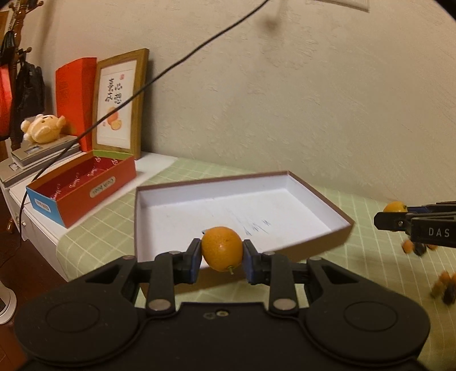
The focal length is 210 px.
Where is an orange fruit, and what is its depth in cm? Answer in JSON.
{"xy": [221, 244], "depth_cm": 14.1}
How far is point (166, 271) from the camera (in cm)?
8.3
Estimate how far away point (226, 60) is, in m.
0.476
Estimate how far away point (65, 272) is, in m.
0.289
